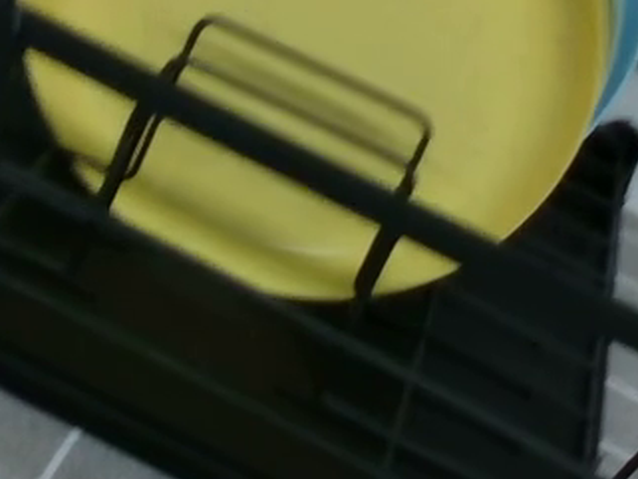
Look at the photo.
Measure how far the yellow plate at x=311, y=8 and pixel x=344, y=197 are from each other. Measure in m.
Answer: around 0.113 meters
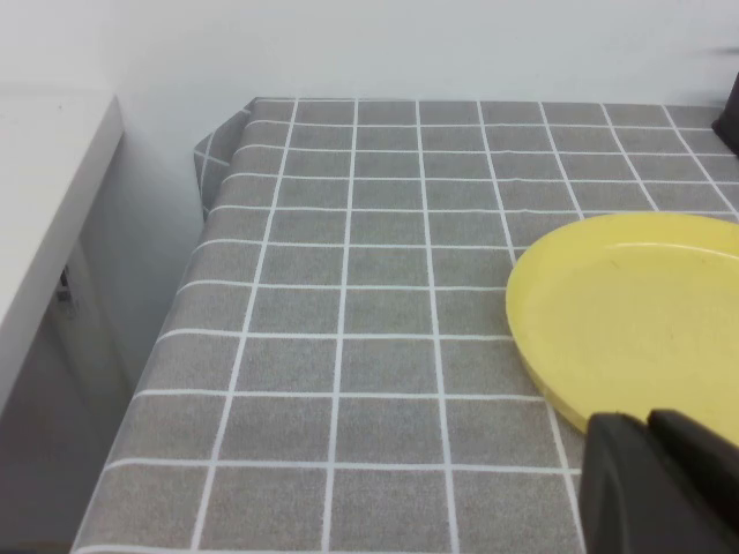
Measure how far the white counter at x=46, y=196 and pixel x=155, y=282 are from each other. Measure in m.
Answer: around 0.271 meters
